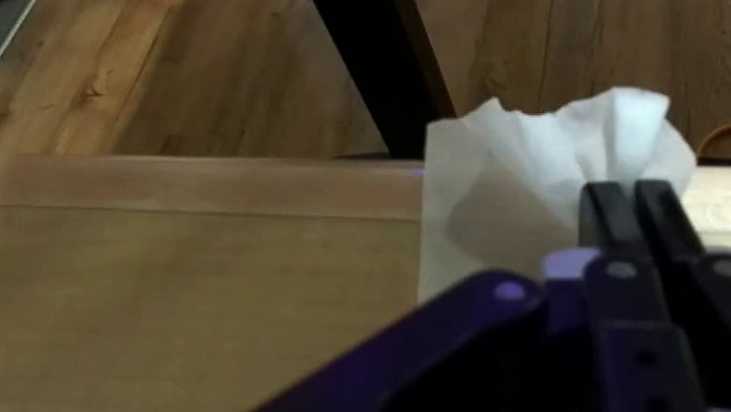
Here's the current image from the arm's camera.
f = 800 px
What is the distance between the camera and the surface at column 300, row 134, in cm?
Roughly 127.3cm
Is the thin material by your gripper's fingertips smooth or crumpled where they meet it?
Crumpled and bunched up
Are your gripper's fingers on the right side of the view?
Yes, on the right
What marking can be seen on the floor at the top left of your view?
It has a wood-grain pattern with a dark knot.
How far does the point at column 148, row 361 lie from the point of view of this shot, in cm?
Roughly 19.7cm
